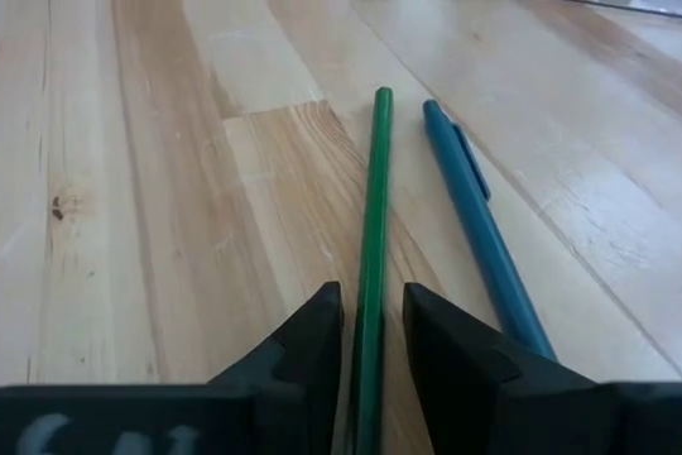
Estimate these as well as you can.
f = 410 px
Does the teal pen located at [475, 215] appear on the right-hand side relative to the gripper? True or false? True
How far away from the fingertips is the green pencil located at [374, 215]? The fingertips are 0.025 meters from the green pencil located at [374, 215].
